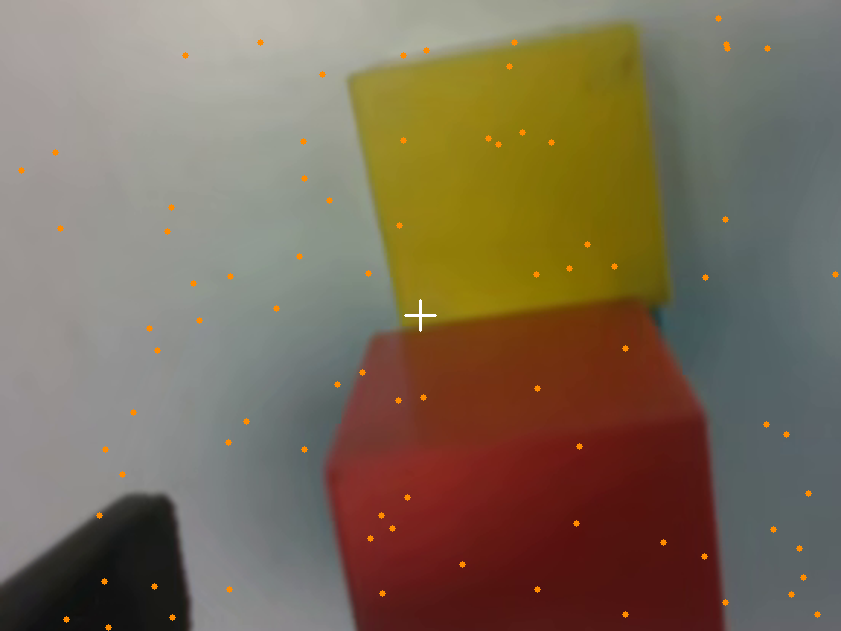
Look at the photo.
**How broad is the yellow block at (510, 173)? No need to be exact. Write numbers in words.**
Four centimetres

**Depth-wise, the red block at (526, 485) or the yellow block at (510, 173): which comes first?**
The red block

